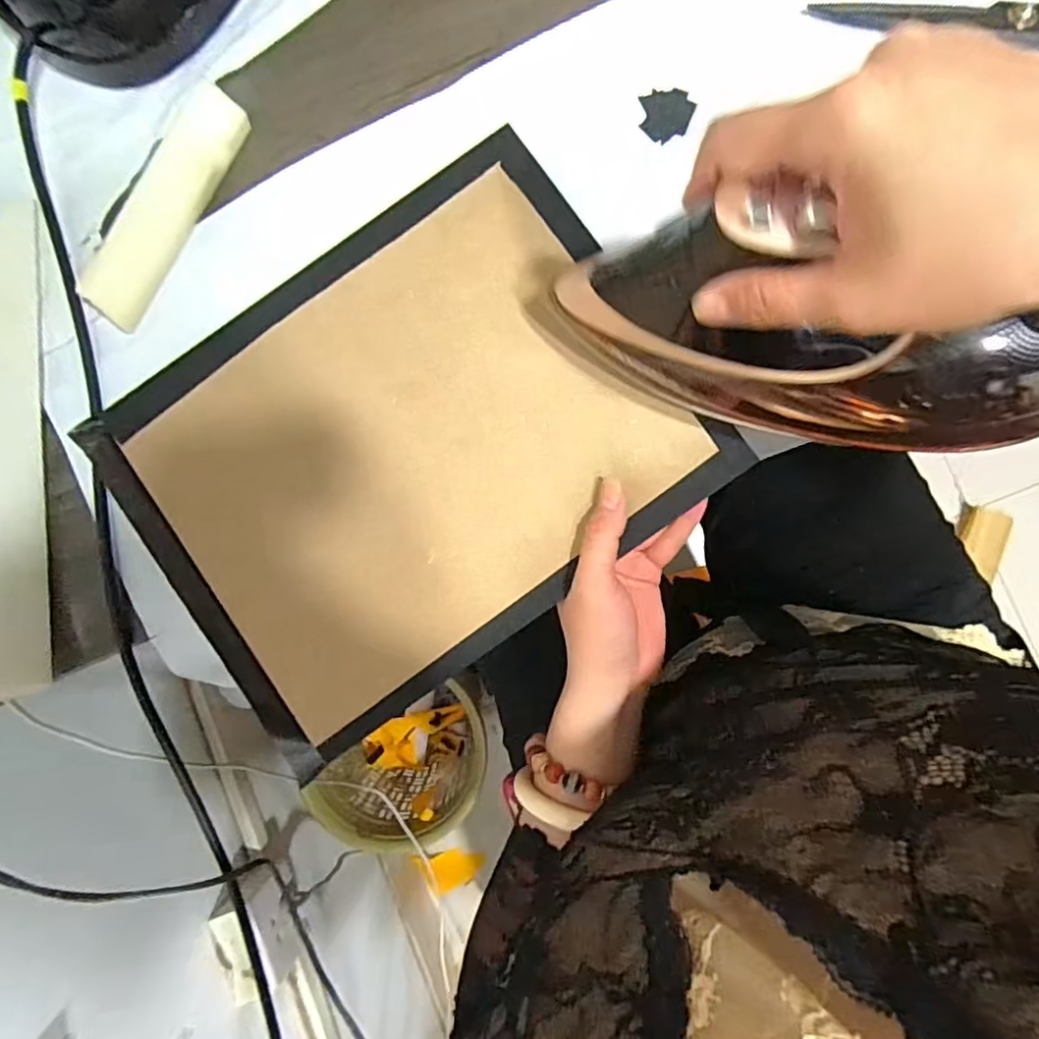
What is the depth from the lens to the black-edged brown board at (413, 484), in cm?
35.2
